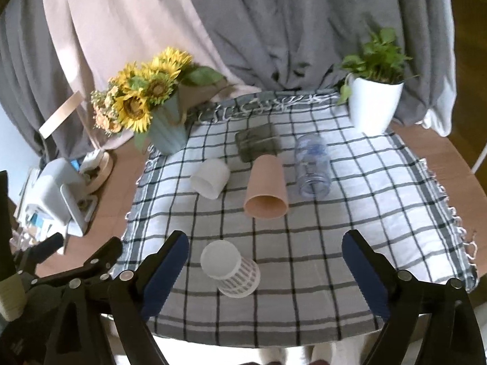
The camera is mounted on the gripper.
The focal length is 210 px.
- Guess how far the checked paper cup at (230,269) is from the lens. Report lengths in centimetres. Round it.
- About 23 cm.
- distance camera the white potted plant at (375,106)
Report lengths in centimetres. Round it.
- About 41 cm.
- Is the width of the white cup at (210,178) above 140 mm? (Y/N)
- N.
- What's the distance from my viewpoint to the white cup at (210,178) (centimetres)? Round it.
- About 38 cm.
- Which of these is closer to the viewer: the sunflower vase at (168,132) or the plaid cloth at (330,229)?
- The plaid cloth.
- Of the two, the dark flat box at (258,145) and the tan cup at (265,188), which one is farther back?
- The dark flat box.
